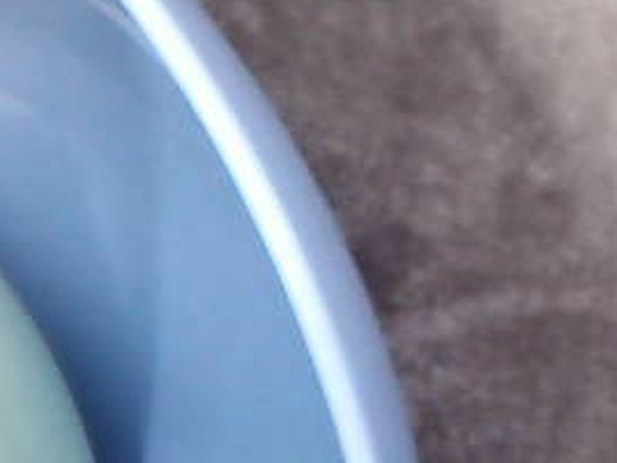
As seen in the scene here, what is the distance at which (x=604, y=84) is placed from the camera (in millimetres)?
101

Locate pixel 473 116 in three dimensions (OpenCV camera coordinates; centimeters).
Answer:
(1.7, -1.2, 11.1)

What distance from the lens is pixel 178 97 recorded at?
0.407 ft

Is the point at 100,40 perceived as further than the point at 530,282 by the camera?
Yes

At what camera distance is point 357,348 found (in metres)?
0.09

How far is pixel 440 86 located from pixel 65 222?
5.6cm

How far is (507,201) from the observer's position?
0.11 m

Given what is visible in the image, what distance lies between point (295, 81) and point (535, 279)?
38 mm

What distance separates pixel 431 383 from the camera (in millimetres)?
119

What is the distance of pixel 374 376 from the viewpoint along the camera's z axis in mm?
89

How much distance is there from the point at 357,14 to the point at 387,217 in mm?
23

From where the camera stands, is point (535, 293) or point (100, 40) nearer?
point (535, 293)

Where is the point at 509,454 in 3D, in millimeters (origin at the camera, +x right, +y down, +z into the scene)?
(22, 25, 113)

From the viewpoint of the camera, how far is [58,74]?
136 millimetres

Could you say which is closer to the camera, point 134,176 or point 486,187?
point 486,187

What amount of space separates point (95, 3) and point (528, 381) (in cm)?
6.7

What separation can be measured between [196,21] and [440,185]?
3.3 cm

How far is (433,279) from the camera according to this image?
11.7 cm

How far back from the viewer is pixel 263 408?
4.89 inches

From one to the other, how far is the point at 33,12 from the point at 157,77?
2.2 centimetres

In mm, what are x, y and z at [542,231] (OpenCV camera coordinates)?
(24, 0, 107)
